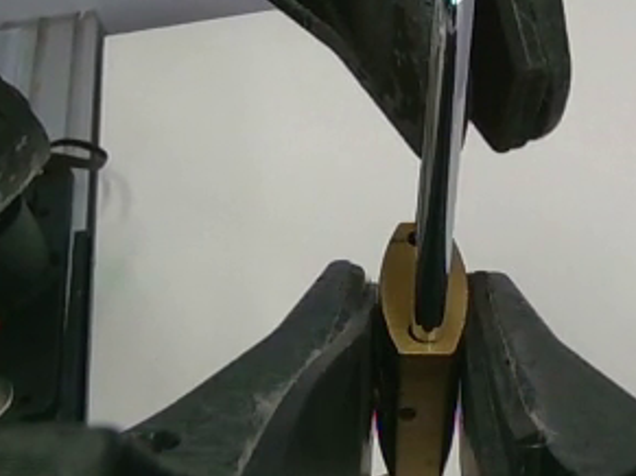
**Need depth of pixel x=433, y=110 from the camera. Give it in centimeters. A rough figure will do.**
It's roughly 10 centimeters from the lens.

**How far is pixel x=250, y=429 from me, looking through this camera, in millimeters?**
About 81 millimeters.

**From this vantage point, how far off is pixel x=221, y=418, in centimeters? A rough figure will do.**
Looks like 8 centimeters.

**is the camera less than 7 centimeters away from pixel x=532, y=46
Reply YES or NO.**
NO.

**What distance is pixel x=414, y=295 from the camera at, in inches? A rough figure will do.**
Roughly 5 inches from the viewpoint.

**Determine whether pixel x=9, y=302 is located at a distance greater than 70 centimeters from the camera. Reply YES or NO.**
NO.

